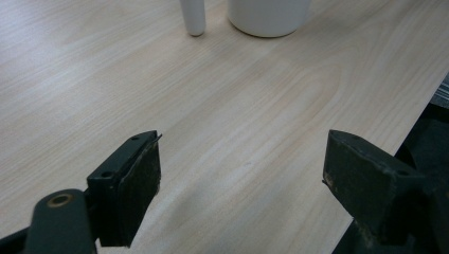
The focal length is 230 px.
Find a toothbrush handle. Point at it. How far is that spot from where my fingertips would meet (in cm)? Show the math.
Where the fingertips would meet: at (244, 142), depth ≈ 11.4 cm
Toothbrush handle: at (189, 11), depth ≈ 17.2 cm
Forward = object depth - fingertip depth = 17.2 - 11.4 = 5.8 cm
Right of the fingertips ≈ -3.6 cm
Down from the fingertips ≈ -9.5 cm
Straight-line distance = sqrt(forward^2 + right^2 + down^2) = sqrt(5.8^2 + (-3.6)^2 + (-9.5)^2) = 11.7 cm
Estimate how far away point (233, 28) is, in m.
0.203
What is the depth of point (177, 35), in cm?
19.8
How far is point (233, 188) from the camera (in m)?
0.126
